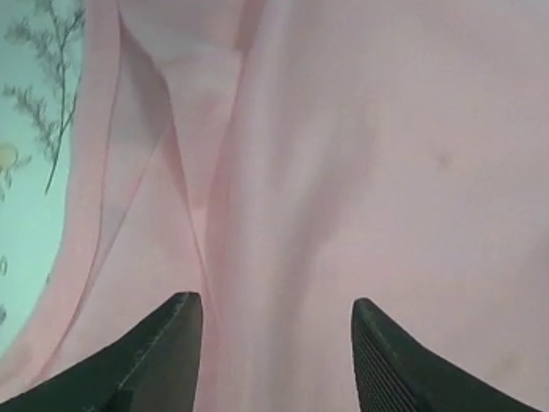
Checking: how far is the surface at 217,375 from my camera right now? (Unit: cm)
Estimated at 22.0 cm.
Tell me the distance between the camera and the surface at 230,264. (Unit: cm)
I'd say 21.4 cm.
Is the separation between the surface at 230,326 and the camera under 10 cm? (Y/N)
N
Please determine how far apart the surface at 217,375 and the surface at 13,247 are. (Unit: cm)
They're about 9.1 cm apart.
